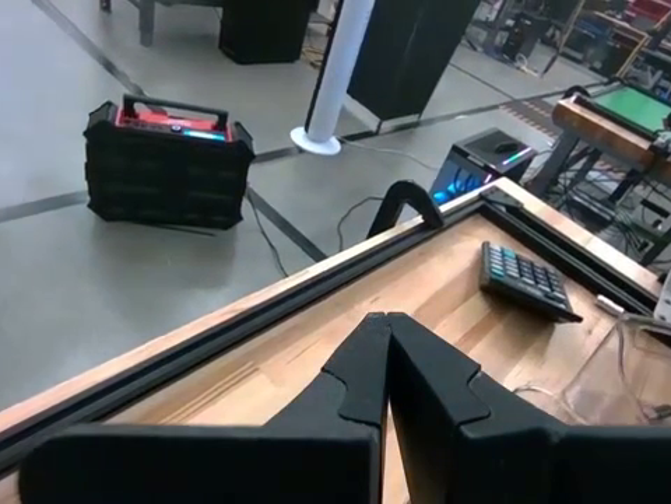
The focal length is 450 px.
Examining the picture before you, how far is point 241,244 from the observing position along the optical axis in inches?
77.10

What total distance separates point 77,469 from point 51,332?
5.379 ft

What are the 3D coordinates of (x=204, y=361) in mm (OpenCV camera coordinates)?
(-112, 94, 391)

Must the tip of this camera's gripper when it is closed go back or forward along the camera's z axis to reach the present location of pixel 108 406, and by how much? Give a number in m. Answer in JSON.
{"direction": "forward", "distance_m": 0.224}

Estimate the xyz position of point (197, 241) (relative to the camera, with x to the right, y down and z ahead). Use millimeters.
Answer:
(-570, -44, 1899)

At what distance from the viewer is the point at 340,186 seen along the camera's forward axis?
2.557 meters

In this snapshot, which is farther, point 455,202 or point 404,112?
point 404,112

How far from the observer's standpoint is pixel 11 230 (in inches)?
66.26

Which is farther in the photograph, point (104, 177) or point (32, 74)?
point (32, 74)

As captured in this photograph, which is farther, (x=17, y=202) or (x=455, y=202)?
(x=17, y=202)

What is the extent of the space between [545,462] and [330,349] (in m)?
0.410

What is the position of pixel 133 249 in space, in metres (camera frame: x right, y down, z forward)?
(-0.778, -0.008, 1.768)

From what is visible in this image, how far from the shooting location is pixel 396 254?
0.576 m

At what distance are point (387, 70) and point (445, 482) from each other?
11.227ft

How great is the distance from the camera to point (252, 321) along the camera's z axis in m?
0.430

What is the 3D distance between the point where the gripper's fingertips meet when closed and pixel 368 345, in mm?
26

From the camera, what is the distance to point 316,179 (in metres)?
2.550

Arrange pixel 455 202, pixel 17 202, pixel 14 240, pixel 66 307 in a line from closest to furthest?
pixel 455 202, pixel 66 307, pixel 14 240, pixel 17 202

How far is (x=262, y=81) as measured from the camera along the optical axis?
3.392 meters

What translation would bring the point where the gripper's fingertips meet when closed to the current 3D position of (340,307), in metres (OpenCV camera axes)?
(-0.008, 0.039, 0.376)

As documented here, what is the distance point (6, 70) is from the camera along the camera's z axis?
8.261ft

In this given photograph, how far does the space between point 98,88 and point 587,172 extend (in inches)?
116.21

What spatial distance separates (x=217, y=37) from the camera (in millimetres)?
3838

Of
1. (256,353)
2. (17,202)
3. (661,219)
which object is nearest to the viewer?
(256,353)

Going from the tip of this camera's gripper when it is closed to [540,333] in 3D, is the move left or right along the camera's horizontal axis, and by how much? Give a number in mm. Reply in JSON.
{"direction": "right", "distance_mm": 238}

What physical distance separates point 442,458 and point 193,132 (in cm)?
174.1

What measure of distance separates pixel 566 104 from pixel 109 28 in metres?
3.226
